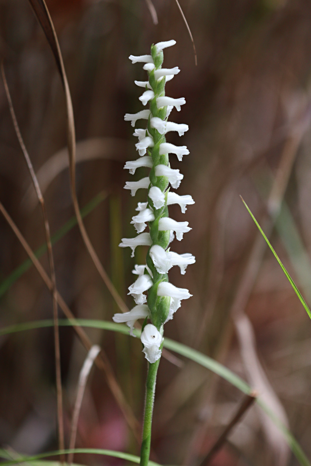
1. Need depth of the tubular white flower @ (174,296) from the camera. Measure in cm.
16.7 cm
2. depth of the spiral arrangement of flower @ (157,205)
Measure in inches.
6.5 in
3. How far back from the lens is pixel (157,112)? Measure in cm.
16.6 cm
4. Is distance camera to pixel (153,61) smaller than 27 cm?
yes
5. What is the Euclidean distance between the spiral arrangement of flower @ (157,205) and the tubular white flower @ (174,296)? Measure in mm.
27 mm
